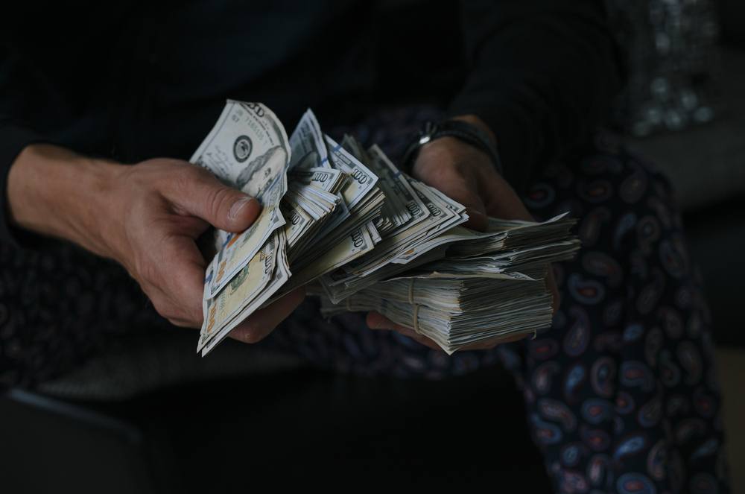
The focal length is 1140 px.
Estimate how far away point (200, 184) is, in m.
0.665
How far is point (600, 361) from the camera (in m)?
0.818
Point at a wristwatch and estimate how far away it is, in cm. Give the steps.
Location: (452, 132)
Edge pixels: (409, 145), (491, 140)
Size in pixels = √((491 - 409)² + (145 - 140)²) = 82 px
True size ≈ 5.4 cm
Depth = focal length × true size / size in pixels = 1140 × 5.4 / 82 = 75.1 cm
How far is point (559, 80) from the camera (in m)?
0.843
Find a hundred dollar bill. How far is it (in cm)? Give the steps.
Location: (250, 172)
Edge pixels: (213, 296), (253, 103)
Size in pixels = √((253 - 213)² + (296 - 103)²) = 197 px
True size ≈ 11.9 cm
Depth = focal length × true size / size in pixels = 1140 × 11.9 / 197 = 68.9 cm
